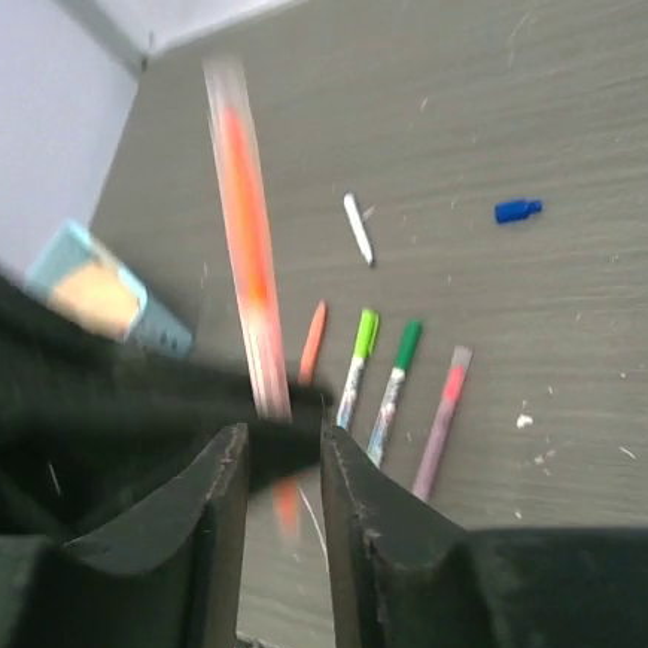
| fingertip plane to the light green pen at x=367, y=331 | 24.7cm. |
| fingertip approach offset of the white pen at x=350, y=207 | 37.7cm. |
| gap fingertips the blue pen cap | 37.0cm. |
